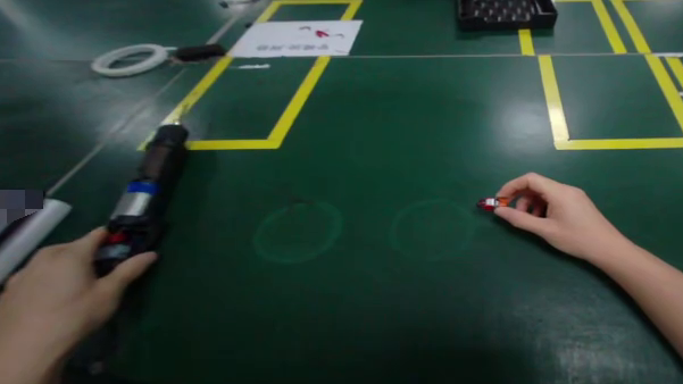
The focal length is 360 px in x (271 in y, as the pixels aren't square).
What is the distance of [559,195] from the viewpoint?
27.4 cm

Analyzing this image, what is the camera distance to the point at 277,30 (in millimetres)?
781

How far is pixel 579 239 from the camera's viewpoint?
0.851ft

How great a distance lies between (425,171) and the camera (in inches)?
17.44

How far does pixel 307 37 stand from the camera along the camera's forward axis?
73.0cm

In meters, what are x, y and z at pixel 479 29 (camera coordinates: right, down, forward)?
(0.245, -0.411, 0.614)

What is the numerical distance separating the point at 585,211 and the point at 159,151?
50.3cm

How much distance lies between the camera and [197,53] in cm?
77.9

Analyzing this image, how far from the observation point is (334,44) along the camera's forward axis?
0.694 m

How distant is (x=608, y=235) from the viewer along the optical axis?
0.810ft

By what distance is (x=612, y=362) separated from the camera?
239mm

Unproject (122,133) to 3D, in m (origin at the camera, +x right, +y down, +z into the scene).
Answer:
(-0.289, -0.117, 0.665)

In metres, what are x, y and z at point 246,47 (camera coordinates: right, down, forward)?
(-0.161, -0.354, 0.751)
